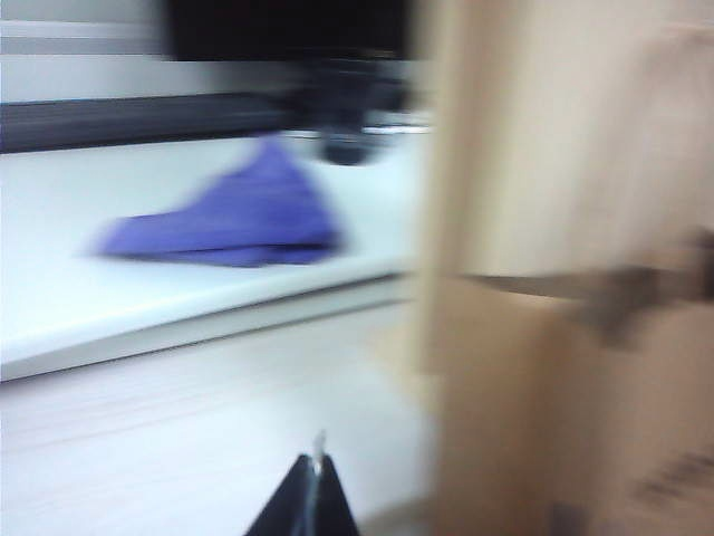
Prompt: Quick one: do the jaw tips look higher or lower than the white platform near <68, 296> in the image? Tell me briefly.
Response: In the image, the jaw tips appear lower than the white platform near <68, 296>.

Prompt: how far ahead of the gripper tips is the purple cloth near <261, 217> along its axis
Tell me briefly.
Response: Still 27.0 cm.

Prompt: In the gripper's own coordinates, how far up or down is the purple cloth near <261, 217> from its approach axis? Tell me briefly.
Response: Move 6.3 cm down.

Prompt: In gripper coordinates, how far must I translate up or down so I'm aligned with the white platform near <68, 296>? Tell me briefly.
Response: You'd move 8.8 cm down.

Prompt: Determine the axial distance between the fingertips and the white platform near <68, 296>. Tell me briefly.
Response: About 20.2 cm along the axis.

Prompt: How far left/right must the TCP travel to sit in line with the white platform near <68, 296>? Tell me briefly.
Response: 17.7 cm left or so.

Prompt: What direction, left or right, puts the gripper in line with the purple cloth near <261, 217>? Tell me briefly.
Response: Confirmed: left.

